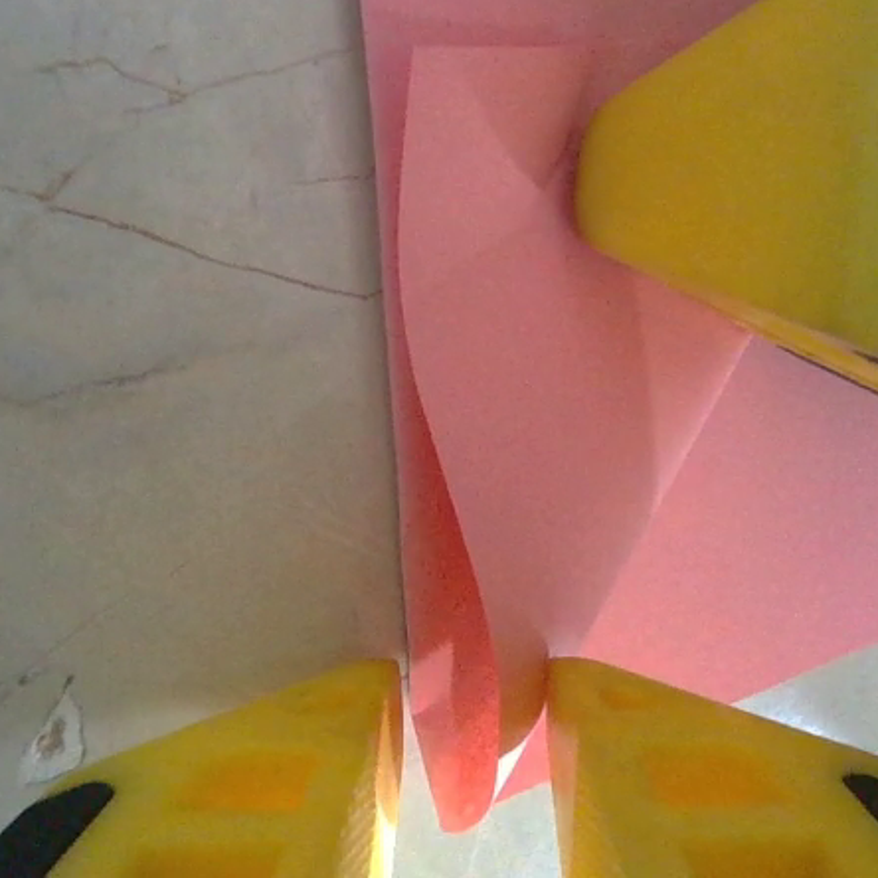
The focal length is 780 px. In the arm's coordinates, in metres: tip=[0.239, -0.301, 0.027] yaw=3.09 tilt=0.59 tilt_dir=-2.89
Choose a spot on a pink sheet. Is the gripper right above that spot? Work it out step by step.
Pink sheet: pixel (600, 511)
Spot straight below the gripper: (435, 662)
Offset right in the image ≈ 0.025 m
Offset up in the image ≈ 0.016 m
Image right, in the arm's axes = (cos(yaw), sin(yaw)) = (cos(3.09), sin(3.09)) = (-0.999, 0.052)
Image up, in the arm's axes = (-sin(yaw), cos(yaw)) = (-0.052, -0.999)
Move = offset right * image right + offset up * image up = 0.025 * (-0.999, 0.052) + 0.016 * (-0.052, -0.999) = (-0.026, -0.015) m
New position = tip + move = (0.239, -0.301) + (-0.026, -0.015) = (0.213, -0.316) m
Length of the move = sqrt((-0.026)^2 + (-0.015)^2) = 0.030 m
Lined up (within 0.02 m)? 0.030 >= 0.02, so no
